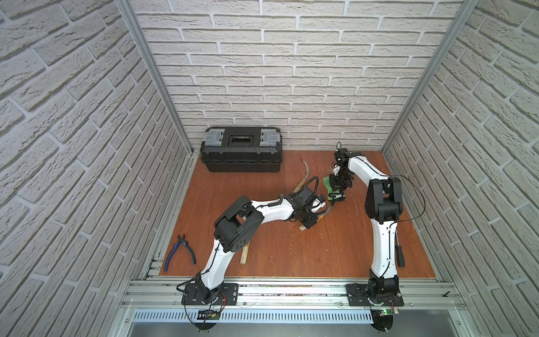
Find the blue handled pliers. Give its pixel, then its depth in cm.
(181, 240), 87.6 cm
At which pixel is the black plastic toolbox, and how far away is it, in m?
(224, 148), 0.997 m
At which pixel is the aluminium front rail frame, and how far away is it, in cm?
(323, 295), 77.2 cm
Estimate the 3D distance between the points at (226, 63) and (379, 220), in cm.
85.7
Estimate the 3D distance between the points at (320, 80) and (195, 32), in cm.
55.3
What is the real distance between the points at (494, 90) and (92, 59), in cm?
121.2
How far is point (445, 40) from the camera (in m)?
0.788
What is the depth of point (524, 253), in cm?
55.4
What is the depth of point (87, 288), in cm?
59.6
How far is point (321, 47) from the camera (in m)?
0.829
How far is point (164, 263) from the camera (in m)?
0.823
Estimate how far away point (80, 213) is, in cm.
56.7
